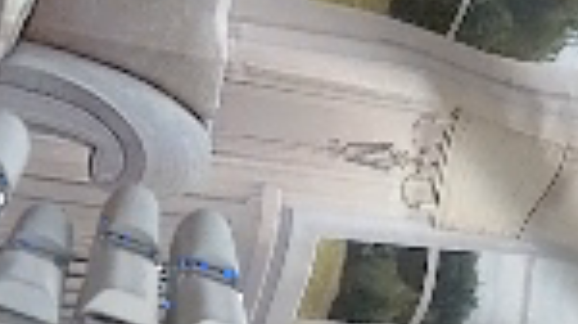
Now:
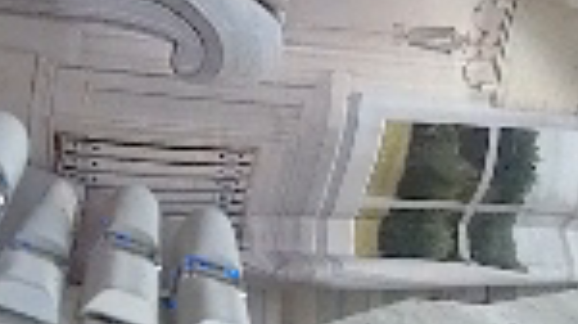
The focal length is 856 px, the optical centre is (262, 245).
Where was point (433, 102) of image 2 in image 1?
[369, 220]
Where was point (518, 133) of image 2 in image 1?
[457, 255]
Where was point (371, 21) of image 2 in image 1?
[305, 133]
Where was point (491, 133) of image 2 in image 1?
[429, 254]
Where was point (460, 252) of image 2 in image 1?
out of view
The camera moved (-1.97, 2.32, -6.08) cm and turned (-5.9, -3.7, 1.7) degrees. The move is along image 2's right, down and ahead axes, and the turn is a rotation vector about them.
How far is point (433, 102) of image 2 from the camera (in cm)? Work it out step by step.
Same point in image 1: (369, 220)
Lens distortion: small, but non-square pixels can throw off triangulation
Depth by eye ≈ 85.8 cm
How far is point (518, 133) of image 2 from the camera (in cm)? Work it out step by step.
Same point in image 1: (457, 255)
Lens distortion: small, but non-square pixels can throw off triangulation
Depth by eye ≈ 90.2 cm
